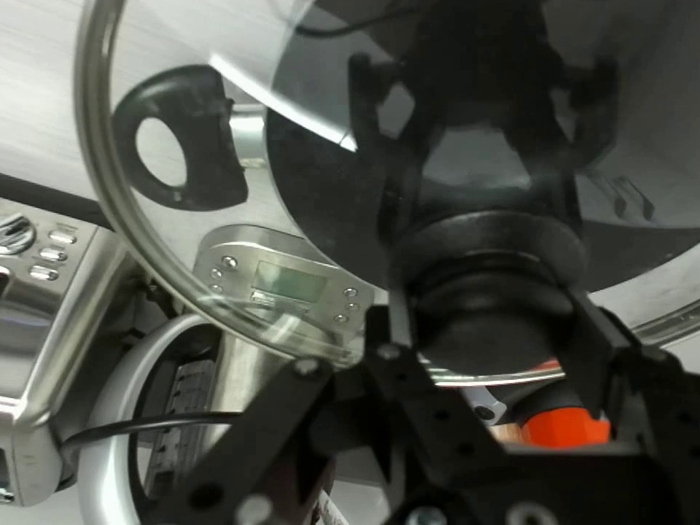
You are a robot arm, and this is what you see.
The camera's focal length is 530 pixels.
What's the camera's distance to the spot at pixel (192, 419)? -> 0.361 m
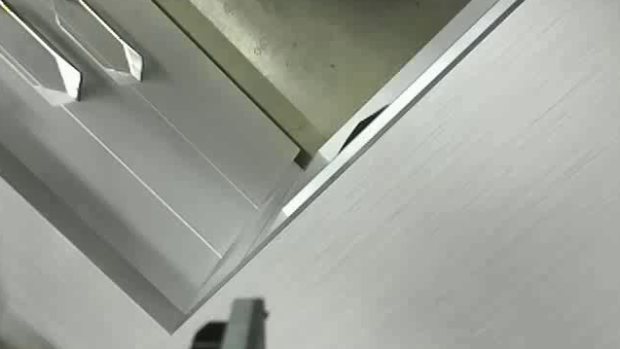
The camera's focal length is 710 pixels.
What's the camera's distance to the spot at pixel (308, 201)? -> 0.561 m
